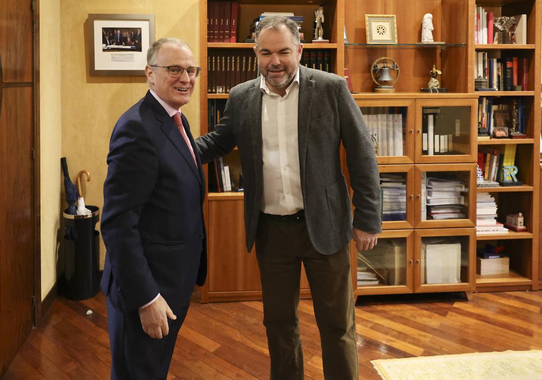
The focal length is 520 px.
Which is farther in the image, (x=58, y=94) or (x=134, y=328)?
(x=58, y=94)

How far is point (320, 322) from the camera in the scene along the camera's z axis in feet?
7.14

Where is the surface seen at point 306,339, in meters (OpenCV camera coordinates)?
(0.21, 0.87, 3.05)

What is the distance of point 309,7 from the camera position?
390 centimetres

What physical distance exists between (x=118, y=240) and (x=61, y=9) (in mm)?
2931

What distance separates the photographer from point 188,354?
289cm

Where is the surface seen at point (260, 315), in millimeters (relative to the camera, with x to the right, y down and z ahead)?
(-67, 832, 3472)

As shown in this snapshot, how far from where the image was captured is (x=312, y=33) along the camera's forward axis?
3.90 metres

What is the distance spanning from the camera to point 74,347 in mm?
2942

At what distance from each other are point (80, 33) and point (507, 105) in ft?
10.6

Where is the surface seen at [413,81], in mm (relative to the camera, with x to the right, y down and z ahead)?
(1099, -833, 4033)

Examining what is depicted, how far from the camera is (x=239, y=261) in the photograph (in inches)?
146

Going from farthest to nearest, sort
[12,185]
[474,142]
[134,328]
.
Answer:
1. [474,142]
2. [12,185]
3. [134,328]

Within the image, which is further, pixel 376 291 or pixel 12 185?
pixel 376 291

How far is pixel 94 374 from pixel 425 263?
7.53 ft

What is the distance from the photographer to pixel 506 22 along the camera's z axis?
3859mm

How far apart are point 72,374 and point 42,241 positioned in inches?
43.1

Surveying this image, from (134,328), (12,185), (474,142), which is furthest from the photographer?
(474,142)

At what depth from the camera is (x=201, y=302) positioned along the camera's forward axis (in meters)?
3.71

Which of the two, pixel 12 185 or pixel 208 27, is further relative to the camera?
pixel 208 27

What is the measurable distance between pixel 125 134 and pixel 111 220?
0.25 metres

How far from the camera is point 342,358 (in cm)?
212

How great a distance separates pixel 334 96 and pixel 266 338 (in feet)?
5.29
